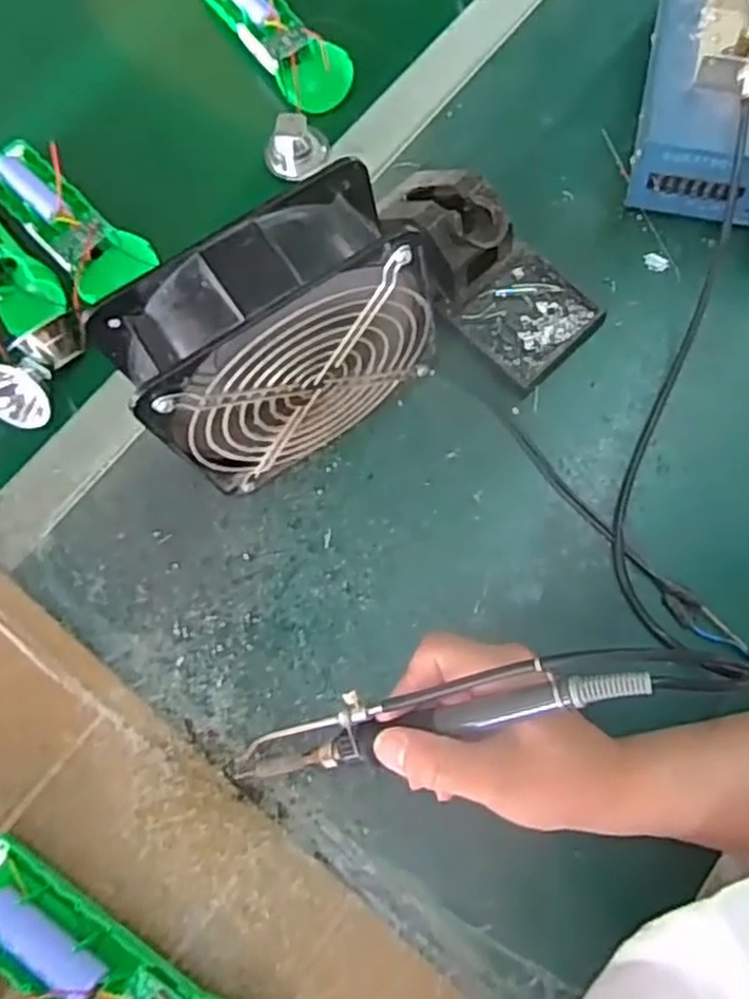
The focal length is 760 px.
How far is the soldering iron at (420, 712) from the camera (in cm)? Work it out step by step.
Edges: (240, 757), (651, 678)
Physical span across the line of sight ≈ 18.7 cm
Span in the image = sqrt((651 - 240)^2 + (757 - 678)^2) = 419 px
Distance = focal length * physical span / span in the image = 760 * 18.7 / 419 = 33.9 cm
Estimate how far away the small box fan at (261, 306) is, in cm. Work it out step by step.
Edges: (133, 416), (421, 246)
Physical span across the line of sight ≈ 17.6 cm
Span in the image = sqrt((421 - 133)^2 + (416 - 246)^2) = 334 px
Distance = focal length * physical span / span in the image = 760 * 17.6 / 334 = 40.0 cm
